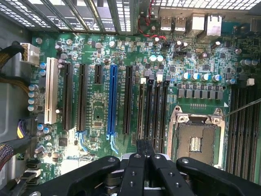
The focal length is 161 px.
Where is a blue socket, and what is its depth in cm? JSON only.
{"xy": [112, 100], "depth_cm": 21.2}
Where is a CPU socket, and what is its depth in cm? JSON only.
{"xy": [196, 140], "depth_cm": 21.7}
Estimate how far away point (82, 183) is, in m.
0.083
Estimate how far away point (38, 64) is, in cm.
21.4
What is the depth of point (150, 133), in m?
0.215
